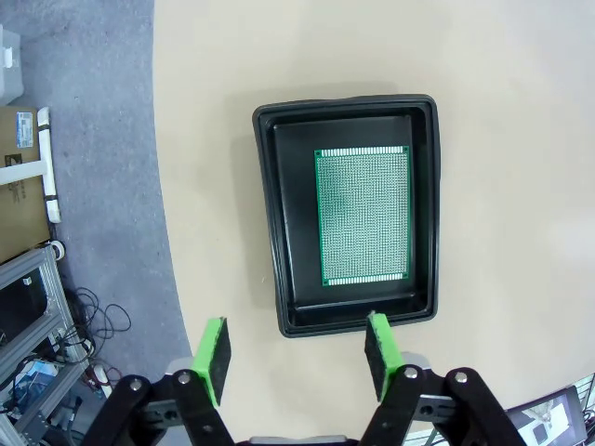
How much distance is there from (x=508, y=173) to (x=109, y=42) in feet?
4.319

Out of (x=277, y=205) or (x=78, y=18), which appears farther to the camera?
(x=78, y=18)

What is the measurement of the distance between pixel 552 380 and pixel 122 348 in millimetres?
1570

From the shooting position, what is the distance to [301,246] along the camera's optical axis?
11.31 inches

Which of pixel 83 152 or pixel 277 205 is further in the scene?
pixel 83 152

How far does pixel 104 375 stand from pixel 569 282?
1825mm

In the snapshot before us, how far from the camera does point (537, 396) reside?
0.355 m

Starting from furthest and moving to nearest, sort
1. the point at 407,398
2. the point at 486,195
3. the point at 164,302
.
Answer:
the point at 164,302 > the point at 486,195 > the point at 407,398

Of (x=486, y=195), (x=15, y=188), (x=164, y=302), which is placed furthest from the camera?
(x=164, y=302)

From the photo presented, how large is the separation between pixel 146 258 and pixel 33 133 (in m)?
0.703

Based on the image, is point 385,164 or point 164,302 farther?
point 164,302

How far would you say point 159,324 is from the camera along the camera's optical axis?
4.226ft

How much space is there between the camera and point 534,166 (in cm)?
27.0

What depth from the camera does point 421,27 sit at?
0.239 meters

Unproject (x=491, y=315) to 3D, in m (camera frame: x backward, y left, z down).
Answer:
(-0.313, -0.210, 0.095)

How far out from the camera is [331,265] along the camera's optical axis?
11.51 inches

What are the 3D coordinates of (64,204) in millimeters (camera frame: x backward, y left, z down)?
(-1141, 956, -93)

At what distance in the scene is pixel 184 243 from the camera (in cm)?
28.9

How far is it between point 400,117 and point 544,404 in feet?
1.570

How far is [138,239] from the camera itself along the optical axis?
3.890ft

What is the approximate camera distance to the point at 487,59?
0.245 metres

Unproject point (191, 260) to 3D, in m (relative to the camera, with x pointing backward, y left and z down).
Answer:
(-0.294, 0.096, 0.030)

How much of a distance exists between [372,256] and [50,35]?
150.8 cm
